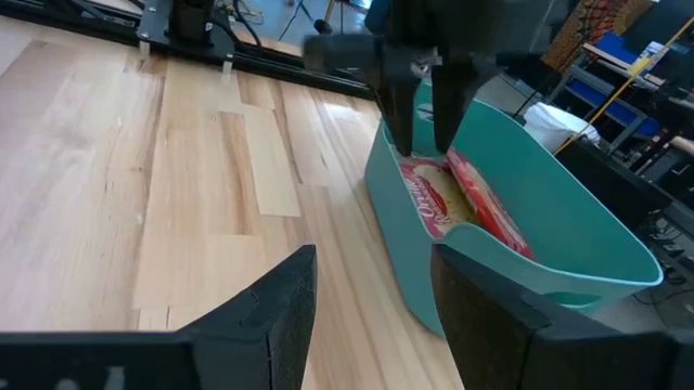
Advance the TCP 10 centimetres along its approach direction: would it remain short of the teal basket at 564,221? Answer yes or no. Yes
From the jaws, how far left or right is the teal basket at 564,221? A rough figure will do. Right by 21 centimetres
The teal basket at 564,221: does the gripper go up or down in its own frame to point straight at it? Down
